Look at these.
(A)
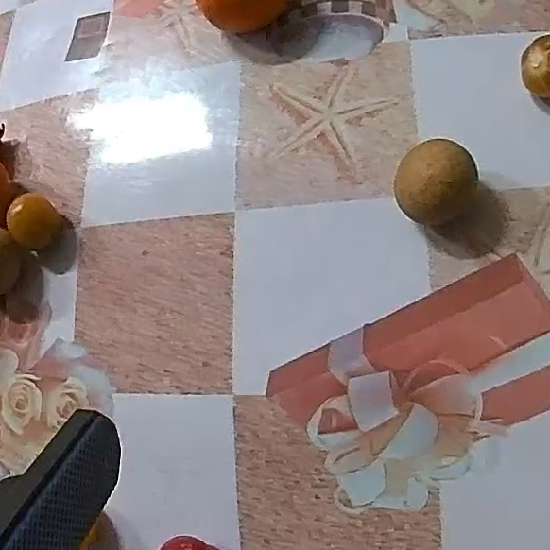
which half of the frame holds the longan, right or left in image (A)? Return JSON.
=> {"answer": "right"}
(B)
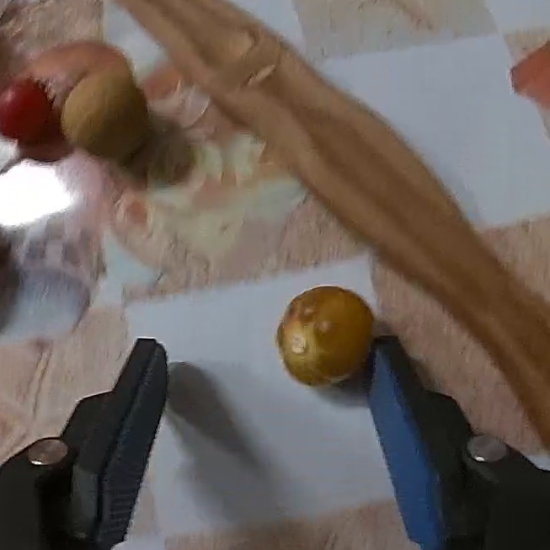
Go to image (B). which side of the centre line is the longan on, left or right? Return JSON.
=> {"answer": "left"}
